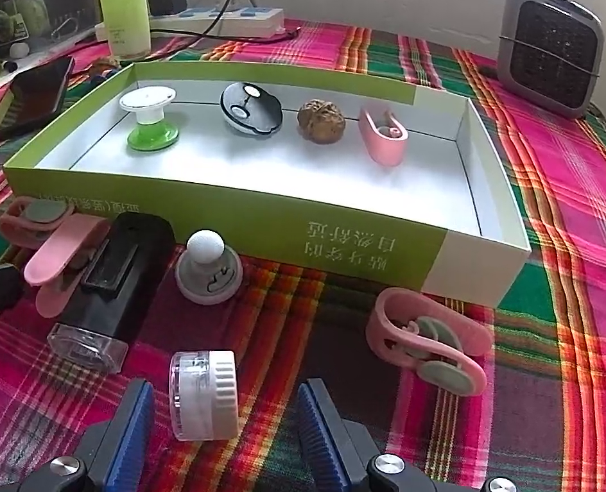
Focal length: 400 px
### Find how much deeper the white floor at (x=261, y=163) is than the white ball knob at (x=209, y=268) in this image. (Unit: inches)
3.1 inches

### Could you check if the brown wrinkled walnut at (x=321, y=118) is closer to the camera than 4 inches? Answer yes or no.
no

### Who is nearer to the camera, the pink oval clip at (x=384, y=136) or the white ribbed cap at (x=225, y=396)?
the white ribbed cap

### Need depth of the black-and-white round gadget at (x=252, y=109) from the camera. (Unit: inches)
9.2 inches

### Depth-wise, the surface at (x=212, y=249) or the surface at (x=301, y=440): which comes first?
the surface at (x=301, y=440)

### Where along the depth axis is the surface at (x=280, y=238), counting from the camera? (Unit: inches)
6.1 inches

